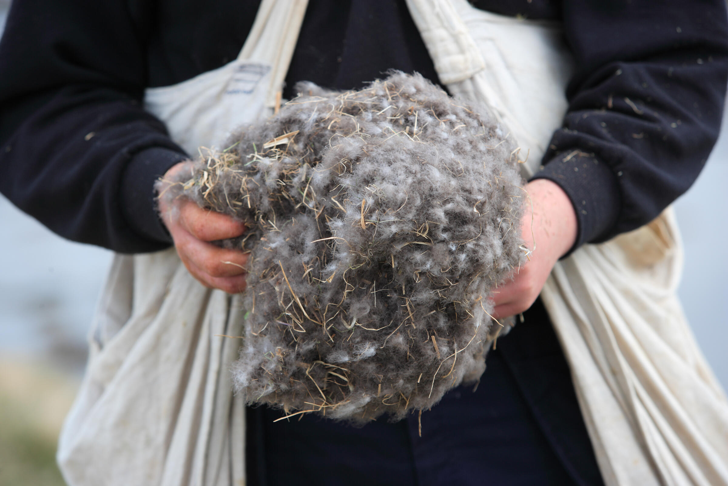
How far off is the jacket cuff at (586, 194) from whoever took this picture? Approx. 454 millimetres
